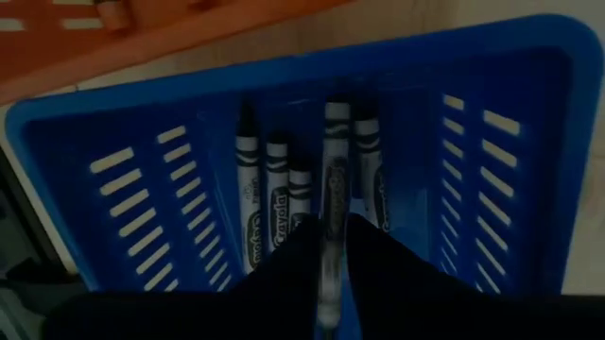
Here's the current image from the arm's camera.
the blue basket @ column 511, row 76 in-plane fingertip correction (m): right: 0.029 / up: 0.052
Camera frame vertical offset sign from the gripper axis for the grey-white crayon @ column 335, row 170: up
